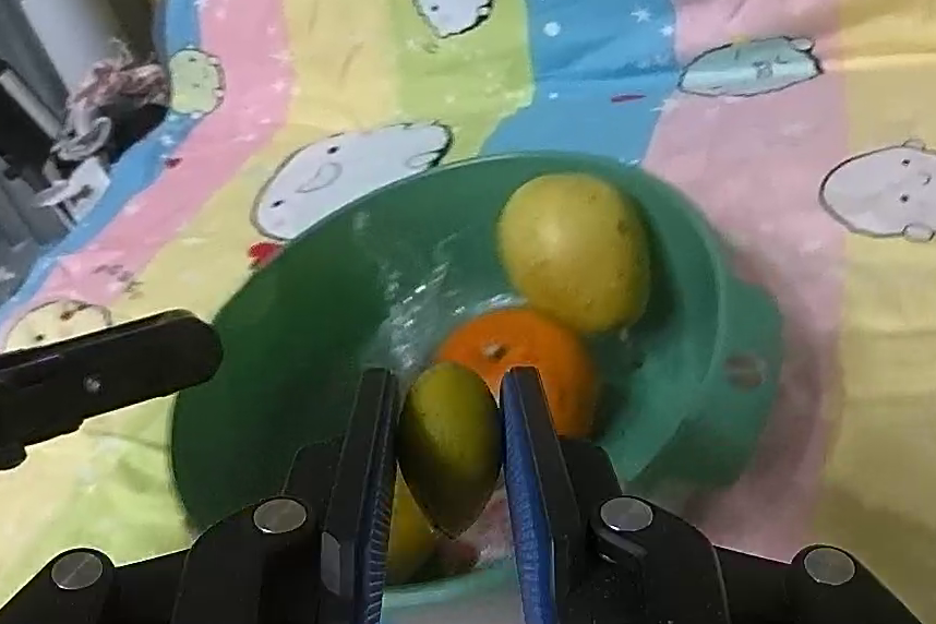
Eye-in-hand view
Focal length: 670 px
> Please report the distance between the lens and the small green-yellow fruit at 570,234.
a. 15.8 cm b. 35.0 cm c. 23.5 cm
c
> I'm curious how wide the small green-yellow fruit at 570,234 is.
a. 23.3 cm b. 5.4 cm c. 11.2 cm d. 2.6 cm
b
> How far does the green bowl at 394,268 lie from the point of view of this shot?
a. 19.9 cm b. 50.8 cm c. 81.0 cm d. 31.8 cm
d
